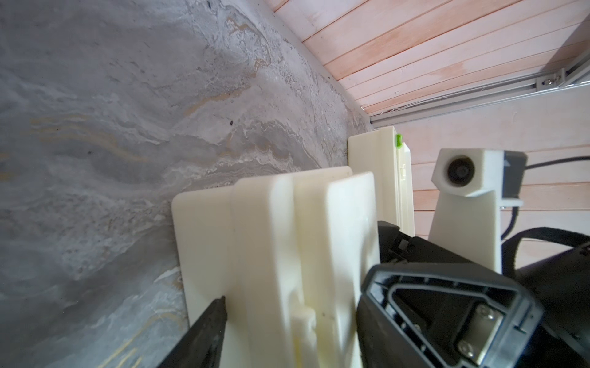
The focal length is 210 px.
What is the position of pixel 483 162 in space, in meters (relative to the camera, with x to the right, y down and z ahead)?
(0.117, -0.015, 0.124)

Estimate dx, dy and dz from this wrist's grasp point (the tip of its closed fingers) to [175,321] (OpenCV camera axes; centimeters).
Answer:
(-6.3, 1.8, 1.8)

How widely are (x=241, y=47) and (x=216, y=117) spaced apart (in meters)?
0.07

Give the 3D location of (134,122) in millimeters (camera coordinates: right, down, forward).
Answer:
(-77, -31, 102)

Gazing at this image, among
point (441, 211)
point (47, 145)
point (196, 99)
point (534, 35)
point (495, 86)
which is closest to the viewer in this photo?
point (47, 145)

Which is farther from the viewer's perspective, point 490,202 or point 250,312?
point 490,202

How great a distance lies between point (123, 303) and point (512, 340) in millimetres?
179

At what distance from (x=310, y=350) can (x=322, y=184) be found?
0.06m

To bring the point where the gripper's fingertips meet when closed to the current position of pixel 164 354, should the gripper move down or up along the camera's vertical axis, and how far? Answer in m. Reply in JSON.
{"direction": "down", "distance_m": 0.031}

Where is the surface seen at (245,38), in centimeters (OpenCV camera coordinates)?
(-3.7, -11.6, 17.0)

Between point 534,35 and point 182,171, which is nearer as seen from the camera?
point 182,171

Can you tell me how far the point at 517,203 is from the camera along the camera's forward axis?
12.4cm

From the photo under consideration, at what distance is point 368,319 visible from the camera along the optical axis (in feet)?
0.27

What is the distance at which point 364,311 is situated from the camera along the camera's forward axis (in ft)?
0.28

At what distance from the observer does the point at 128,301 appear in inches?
3.82

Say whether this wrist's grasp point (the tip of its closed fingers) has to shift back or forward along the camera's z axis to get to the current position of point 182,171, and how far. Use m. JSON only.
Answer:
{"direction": "forward", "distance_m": 0.026}

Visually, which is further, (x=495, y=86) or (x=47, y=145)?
(x=495, y=86)

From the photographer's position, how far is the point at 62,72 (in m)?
0.08

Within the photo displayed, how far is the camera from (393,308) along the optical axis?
10.5cm

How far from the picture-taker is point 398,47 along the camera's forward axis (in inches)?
12.67

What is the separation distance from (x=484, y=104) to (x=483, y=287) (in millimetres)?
586

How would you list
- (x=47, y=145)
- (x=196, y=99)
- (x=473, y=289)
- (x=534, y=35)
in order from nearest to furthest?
(x=47, y=145), (x=473, y=289), (x=196, y=99), (x=534, y=35)

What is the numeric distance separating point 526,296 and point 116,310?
0.626 feet

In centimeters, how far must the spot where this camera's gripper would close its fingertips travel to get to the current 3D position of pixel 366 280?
3.9

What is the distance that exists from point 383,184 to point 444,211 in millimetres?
179

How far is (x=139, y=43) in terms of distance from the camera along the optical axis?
0.11 m

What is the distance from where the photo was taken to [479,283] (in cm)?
10.2
